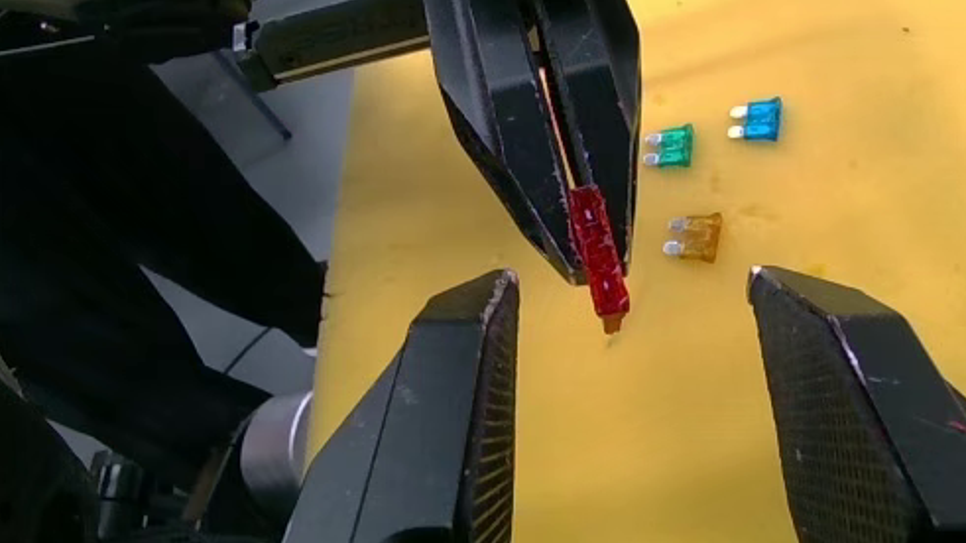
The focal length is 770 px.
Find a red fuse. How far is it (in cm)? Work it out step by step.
Pixel: (591, 223)
Edges: (579, 187), (619, 329)
Size in the image = √((619 − 579)² + (329 − 187)²) = 148 px
True size ≈ 2.0 cm
Depth = focal length × true size / size in the image = 770 × 2.0 / 148 = 10.4 cm
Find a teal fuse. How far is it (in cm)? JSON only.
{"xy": [673, 142], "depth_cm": 30.0}
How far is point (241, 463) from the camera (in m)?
0.443
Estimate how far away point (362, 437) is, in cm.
6.6
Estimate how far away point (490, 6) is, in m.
0.131
